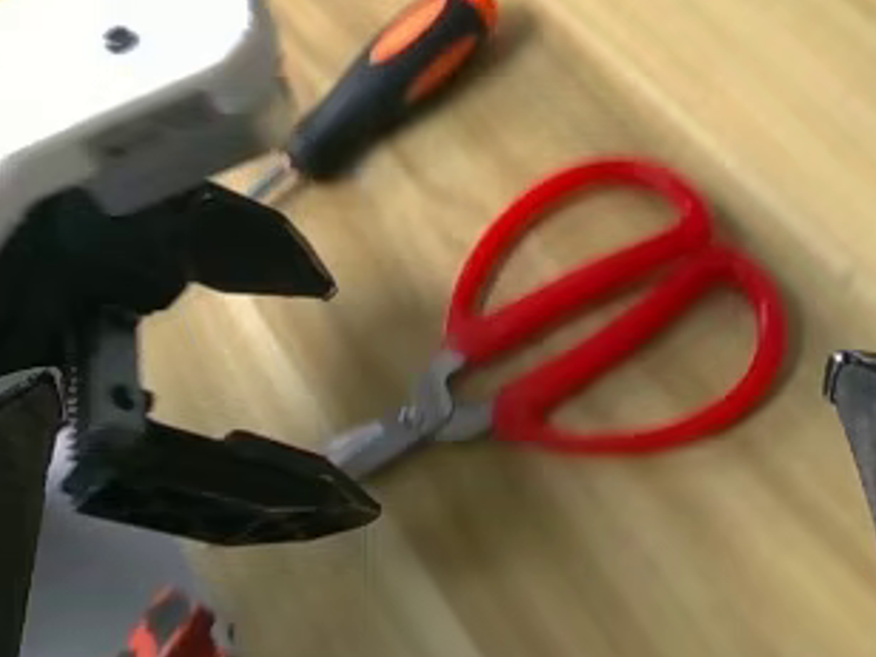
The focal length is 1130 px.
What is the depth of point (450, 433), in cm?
30.4
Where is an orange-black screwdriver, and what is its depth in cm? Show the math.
Position in the image: (374, 83)
Edges: (350, 67), (400, 122)
Size in the image = √((400 - 350)² + (122 - 67)²) = 74 px
True size ≈ 2.4 cm
Distance from the camera = focal length × true size / size in the image = 1130 × 2.4 / 74 = 36.6 cm
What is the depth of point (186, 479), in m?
0.232
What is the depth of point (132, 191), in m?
0.204
